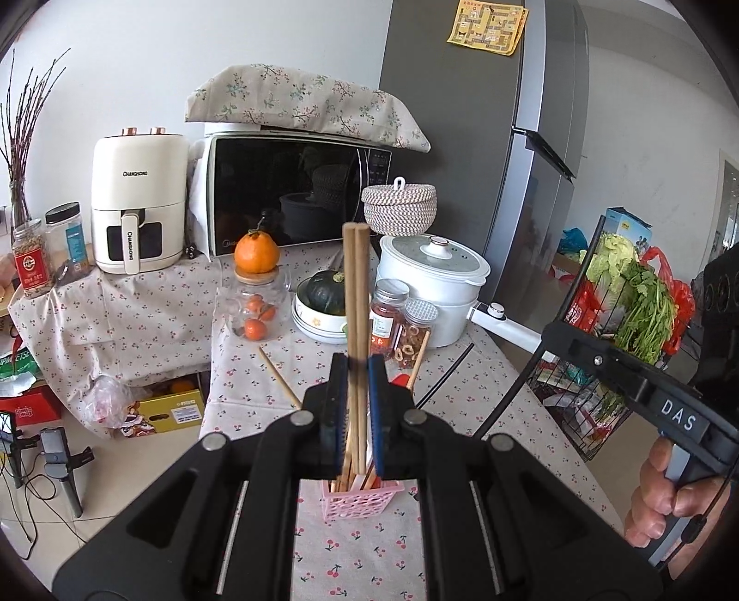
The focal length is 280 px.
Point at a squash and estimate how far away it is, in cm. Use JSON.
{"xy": [324, 289], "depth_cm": 52.8}
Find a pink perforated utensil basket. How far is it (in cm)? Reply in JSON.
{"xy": [355, 504], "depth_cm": 22.9}
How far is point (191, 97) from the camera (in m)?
0.308
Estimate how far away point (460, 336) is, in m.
0.621
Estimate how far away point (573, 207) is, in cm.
211.5
